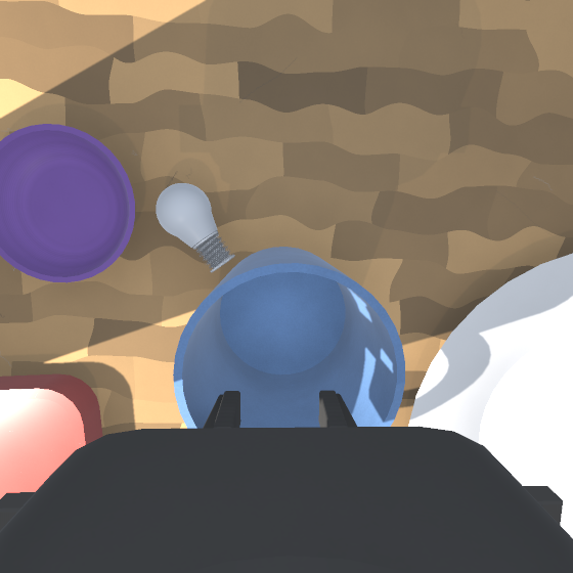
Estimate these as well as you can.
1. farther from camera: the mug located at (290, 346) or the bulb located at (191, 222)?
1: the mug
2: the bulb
1
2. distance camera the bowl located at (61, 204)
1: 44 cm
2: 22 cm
2
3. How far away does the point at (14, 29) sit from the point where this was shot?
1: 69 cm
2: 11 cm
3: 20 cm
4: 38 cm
3
